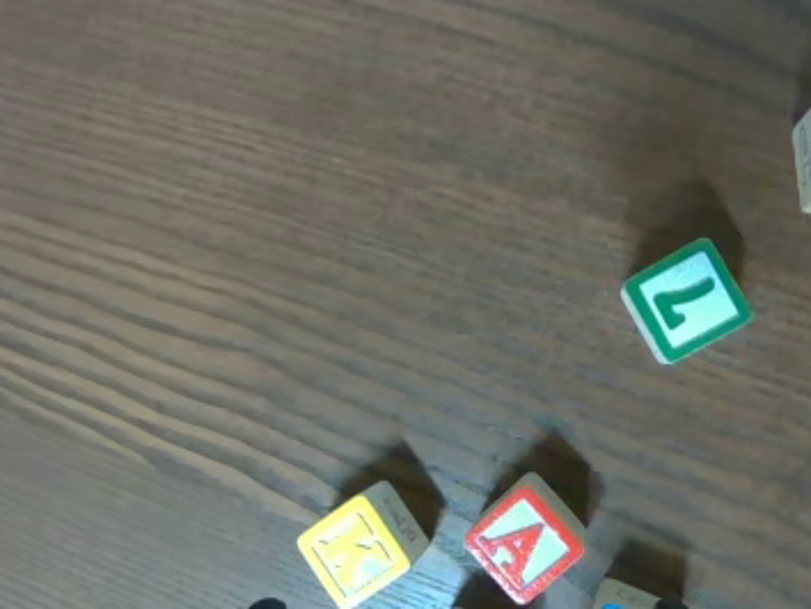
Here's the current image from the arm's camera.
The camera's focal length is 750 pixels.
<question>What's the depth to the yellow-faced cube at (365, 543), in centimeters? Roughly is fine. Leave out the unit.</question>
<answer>25</answer>
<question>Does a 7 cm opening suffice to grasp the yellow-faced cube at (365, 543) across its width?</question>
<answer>Yep</answer>
